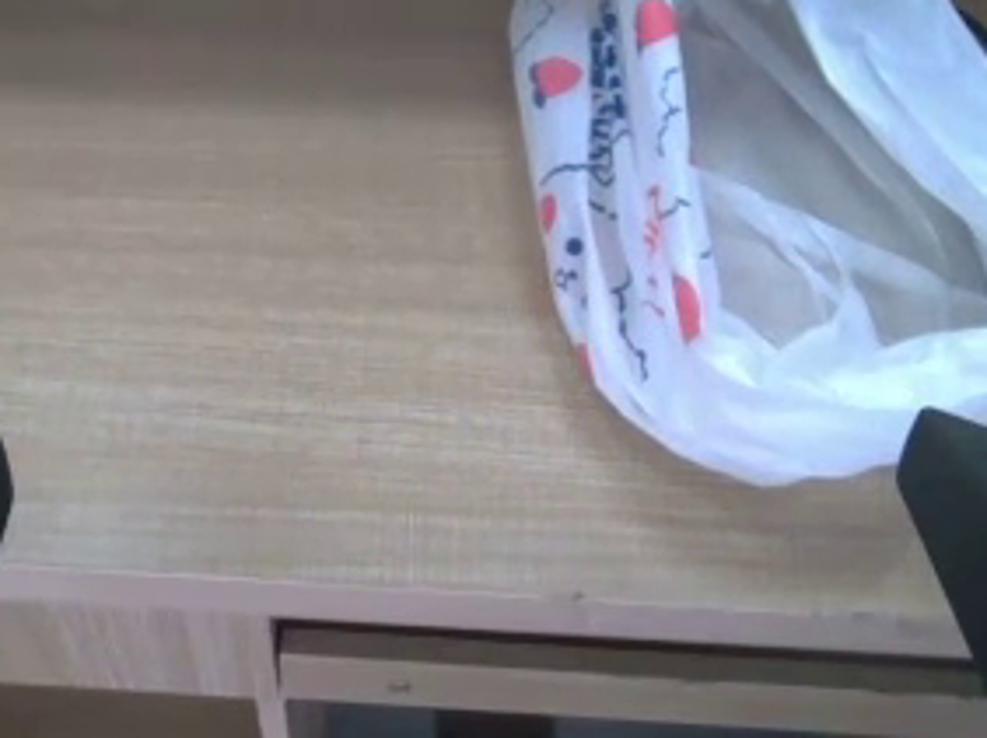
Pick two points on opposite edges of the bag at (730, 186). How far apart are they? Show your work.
Physical size ~ 20.1 cm
Edge pixels: (553, 289), (977, 44)
Apparent size = sqrt((977 - 553)**2 + (289 - 44)**2) = 490 px
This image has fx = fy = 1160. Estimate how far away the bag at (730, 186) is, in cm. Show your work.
Distance from the camera = focal length * physical size / apparent size = 1160 * 20.1 / 490 = 47.6 cm
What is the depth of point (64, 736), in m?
0.947
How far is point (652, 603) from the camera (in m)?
0.404
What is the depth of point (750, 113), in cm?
52.6
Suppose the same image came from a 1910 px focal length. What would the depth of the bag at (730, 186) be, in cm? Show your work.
Distance from the camera = focal length * physical size / apparent size = 1910 * 20.1 / 490 = 78.3 cm
